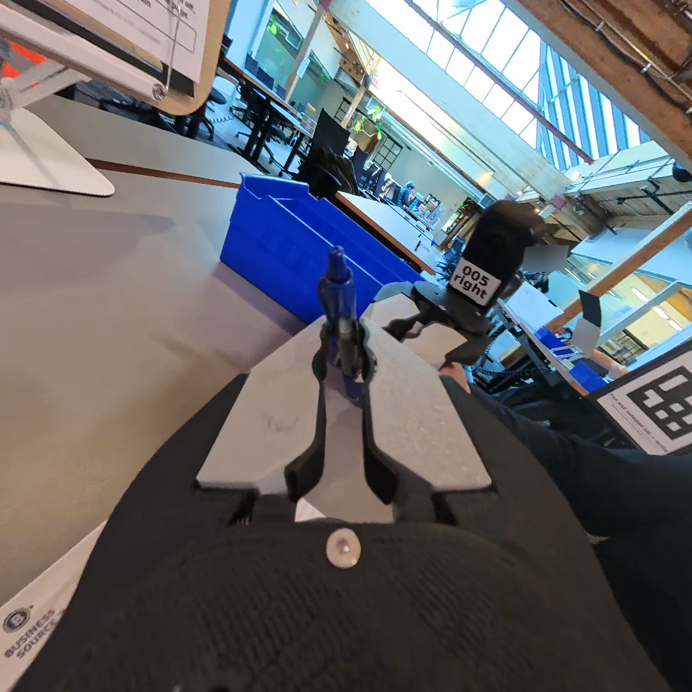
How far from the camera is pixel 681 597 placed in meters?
0.291

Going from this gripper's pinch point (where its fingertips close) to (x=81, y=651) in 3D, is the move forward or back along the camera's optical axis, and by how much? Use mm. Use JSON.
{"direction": "back", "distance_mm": 111}

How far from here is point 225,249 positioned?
34.5cm

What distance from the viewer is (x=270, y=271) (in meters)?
0.343

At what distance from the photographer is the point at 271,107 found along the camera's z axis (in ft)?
12.181

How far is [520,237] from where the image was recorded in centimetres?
20.8

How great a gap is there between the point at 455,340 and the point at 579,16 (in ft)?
15.578

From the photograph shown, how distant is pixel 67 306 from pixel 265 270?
18.5 cm

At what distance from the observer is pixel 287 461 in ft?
0.223

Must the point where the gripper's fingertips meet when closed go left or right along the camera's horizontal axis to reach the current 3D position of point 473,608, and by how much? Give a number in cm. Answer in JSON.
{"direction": "right", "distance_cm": 1.9}

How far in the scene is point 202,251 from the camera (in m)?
0.346

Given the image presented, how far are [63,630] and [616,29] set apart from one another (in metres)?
4.895

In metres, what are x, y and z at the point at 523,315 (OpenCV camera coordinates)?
(2.169, -0.372, 3.548)

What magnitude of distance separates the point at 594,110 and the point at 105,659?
7.209 metres

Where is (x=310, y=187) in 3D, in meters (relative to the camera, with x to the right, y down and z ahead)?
(-0.265, -1.196, 2.192)

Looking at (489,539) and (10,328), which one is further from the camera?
(10,328)

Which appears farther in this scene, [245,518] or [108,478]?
[108,478]

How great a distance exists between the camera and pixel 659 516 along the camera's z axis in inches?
13.79

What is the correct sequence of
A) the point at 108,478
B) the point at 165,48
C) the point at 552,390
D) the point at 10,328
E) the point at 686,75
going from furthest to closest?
the point at 686,75, the point at 552,390, the point at 165,48, the point at 10,328, the point at 108,478

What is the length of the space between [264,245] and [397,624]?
1.113 ft

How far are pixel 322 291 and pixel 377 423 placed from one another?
57mm

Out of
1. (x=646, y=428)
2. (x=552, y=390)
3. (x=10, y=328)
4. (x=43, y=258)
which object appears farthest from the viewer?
(x=552, y=390)

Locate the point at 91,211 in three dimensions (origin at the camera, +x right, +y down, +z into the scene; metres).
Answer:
(-0.246, -0.130, 0.281)

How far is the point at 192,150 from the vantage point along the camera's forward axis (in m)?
0.588

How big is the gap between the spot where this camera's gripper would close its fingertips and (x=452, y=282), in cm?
15.9

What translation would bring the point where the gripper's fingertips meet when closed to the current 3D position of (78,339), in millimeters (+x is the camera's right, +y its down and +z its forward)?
(-172, 10, 35)
